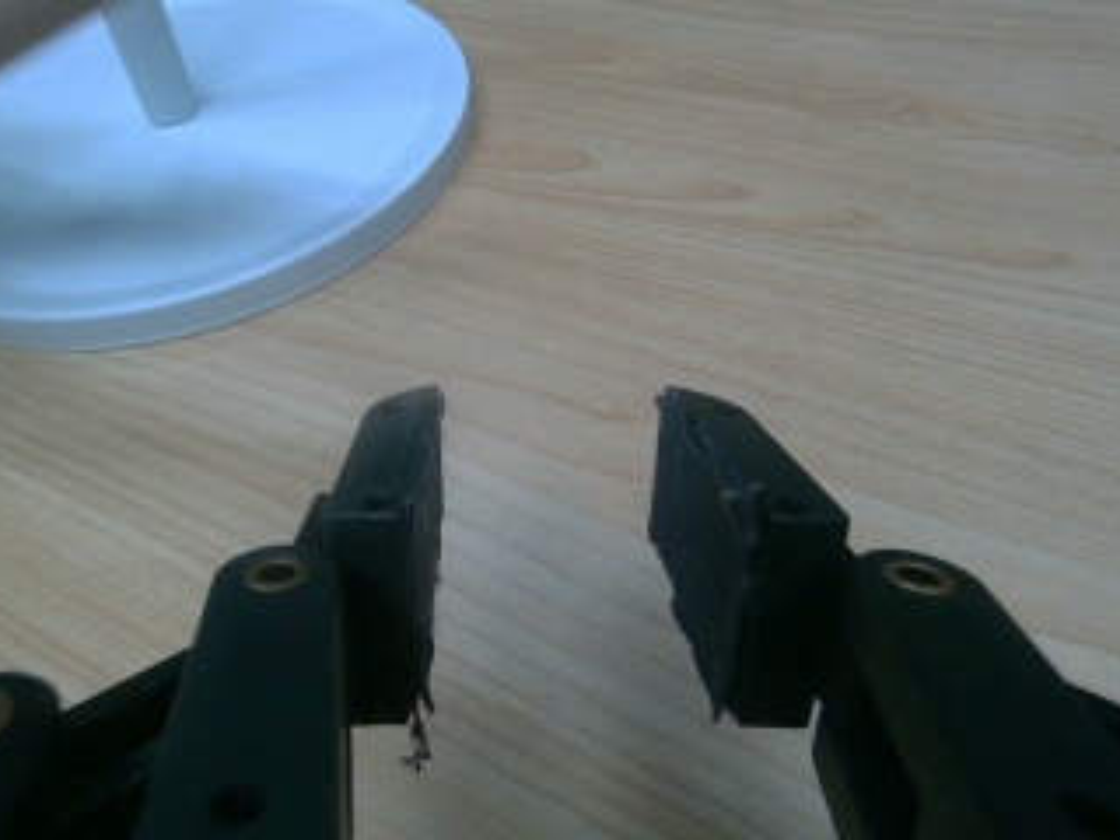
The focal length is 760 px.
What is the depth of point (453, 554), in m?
0.164
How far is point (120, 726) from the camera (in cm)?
6.4
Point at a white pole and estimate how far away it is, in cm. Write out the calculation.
Location: (145, 40)
Edges: (126, 69), (179, 49)
Apparent size = √((179 − 126)² + (69 − 49)²) = 57 px
Physical size ≈ 1.8 cm
Depth = focal length × physical size / apparent size = 760 × 1.8 / 57 = 24.0 cm
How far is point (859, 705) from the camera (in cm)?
6.7
